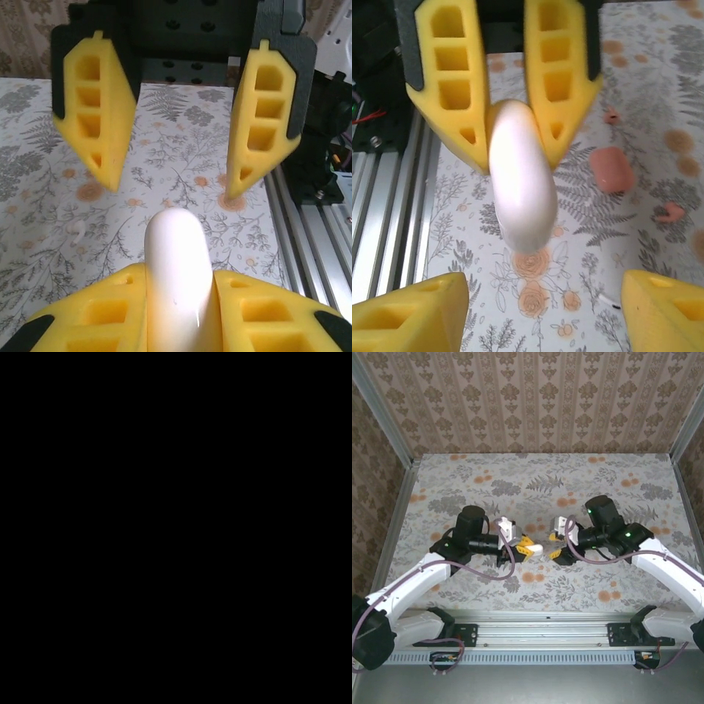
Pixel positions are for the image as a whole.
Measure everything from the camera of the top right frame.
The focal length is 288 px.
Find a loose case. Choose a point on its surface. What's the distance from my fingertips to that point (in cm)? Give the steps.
Where the fingertips would meet: at (544, 284), depth ≈ 9.3 cm
Loose case: at (612, 169), depth ≈ 33.9 cm
Ahead = object depth − fingertip depth = 33.9 − 9.3 = 24.6 cm
Right of the fingertips ≈ 8.4 cm
Down from the fingertips ≈ -4.4 cm
Straight-line distance = √(ahead² + right² + down²) = √(24.6² + 8.4² + (-4.4)²) = 26.4 cm
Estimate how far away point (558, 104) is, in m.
0.10
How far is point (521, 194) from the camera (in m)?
0.09
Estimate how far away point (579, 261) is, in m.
0.30
